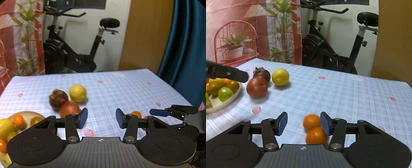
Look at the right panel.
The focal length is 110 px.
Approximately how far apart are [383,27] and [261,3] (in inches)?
38.95

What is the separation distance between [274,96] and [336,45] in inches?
49.47

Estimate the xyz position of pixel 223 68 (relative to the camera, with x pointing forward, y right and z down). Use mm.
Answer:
(163, -160, -31)

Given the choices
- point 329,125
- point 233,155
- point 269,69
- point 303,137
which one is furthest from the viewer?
point 269,69

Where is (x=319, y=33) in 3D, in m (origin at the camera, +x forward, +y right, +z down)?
(1.130, 0.118, -0.556)

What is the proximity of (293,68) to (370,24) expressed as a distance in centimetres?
70.6

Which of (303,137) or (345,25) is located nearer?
(303,137)

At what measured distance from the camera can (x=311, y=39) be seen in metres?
1.220

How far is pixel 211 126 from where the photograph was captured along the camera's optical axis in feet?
0.605

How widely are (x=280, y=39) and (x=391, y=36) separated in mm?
986

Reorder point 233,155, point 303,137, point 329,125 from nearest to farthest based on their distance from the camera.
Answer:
point 233,155 → point 329,125 → point 303,137

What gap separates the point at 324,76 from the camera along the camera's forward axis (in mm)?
420

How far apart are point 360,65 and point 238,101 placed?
1237 mm

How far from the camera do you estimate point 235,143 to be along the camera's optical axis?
47 mm

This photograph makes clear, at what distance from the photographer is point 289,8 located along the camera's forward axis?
0.965 m

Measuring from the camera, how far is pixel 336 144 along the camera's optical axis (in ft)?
0.182

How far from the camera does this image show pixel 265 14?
0.841 meters

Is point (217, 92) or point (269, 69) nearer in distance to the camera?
point (217, 92)

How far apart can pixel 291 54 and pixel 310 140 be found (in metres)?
1.143

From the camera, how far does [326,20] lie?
51.75 inches

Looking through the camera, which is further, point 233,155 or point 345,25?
point 345,25

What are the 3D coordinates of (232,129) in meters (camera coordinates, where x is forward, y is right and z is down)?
(0.062, -0.055, 0.033)

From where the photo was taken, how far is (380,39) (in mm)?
448
